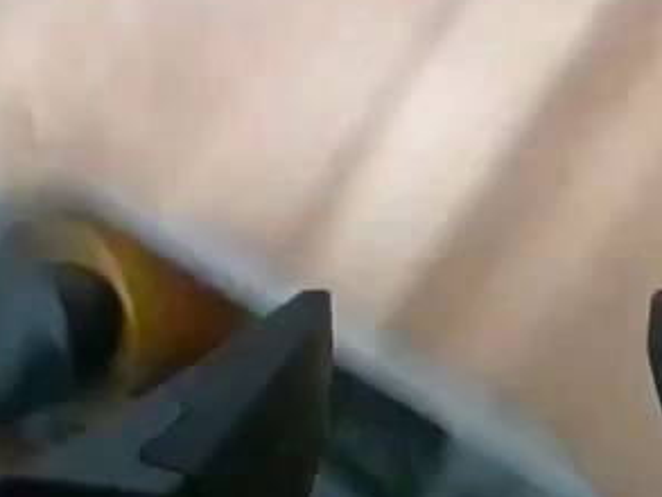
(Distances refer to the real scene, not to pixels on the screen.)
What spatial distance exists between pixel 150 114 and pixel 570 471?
0.20 meters

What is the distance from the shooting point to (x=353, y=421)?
18.5 centimetres

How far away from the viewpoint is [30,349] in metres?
0.17

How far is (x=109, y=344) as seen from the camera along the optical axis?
179 millimetres

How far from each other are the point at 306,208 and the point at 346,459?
0.359 ft

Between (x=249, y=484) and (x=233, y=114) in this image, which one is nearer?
(x=249, y=484)

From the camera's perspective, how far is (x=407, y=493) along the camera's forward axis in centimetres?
18.1

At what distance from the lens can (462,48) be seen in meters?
0.25

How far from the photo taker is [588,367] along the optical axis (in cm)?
24.7

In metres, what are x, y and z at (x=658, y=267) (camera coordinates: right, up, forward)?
(0.112, -0.007, 0.239)

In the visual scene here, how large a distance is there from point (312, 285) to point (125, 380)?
9.8 cm

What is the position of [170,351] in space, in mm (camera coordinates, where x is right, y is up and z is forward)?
(-40, -26, 194)

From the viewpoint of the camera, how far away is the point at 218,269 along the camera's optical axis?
279 mm

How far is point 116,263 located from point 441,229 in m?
0.12

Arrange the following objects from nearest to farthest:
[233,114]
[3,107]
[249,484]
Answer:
1. [249,484]
2. [233,114]
3. [3,107]

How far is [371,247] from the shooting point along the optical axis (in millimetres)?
264

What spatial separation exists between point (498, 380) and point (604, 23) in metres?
0.13

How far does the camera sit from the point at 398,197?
261 mm

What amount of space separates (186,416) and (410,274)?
19.6 cm

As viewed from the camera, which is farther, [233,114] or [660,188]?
[233,114]

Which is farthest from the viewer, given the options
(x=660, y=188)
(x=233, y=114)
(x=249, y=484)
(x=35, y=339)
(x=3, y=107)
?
(x=3, y=107)

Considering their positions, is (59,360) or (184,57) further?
(184,57)

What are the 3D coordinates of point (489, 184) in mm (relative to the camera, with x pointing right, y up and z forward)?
(56, 23, 253)
